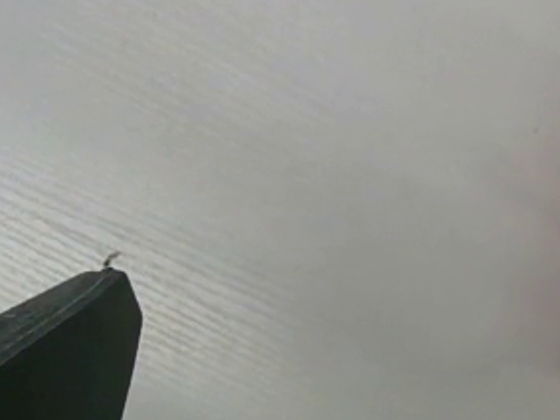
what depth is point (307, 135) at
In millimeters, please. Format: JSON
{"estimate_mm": 369}
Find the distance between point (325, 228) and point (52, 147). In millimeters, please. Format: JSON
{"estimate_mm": 112}
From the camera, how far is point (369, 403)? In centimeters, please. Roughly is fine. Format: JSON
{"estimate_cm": 35}
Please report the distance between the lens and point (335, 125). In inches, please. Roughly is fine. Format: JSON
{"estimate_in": 15}
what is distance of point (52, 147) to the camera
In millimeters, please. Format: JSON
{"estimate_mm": 340}
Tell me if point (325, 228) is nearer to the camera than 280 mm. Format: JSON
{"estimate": false}
